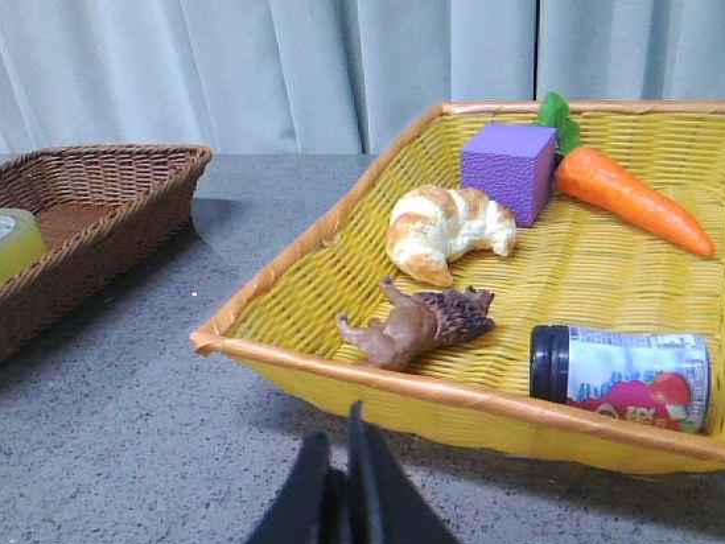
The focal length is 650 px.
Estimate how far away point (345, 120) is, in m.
0.759
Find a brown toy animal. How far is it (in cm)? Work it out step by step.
Location: (425, 322)
Opposite edges: (349, 342), (472, 289)
Span in pixels = sqrt((472 - 349)^2 + (342 - 289)^2) = 134 px
Actual span ≈ 8.5 cm
Depth = focal length * actual span / span in pixels = 650 * 8.5 / 134 = 41.2 cm
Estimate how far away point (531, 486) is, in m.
0.317
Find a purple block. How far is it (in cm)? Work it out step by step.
Location: (509, 159)
Opposite edges: (461, 169), (551, 178)
Span in pixels = sqrt((551 - 461)^2 + (178 - 169)^2) = 90 px
Actual span ≈ 7.5 cm
Depth = focal length * actual span / span in pixels = 650 * 7.5 / 90 = 54.2 cm
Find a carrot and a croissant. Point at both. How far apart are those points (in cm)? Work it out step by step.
Carrot: at (588, 174), depth ≈ 51.0 cm
Croissant: at (437, 223), depth ≈ 46.9 cm
Gap across the image ≈ 13.1 cm
Depth gap = 51.0 - 46.9 = 4.1 cm
Straight-line distance = sqrt(gap across the image^2 + depth gap^2) = sqrt(13.1^2 + 4.1^2) = 13.7 cm
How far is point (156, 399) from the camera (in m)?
0.411
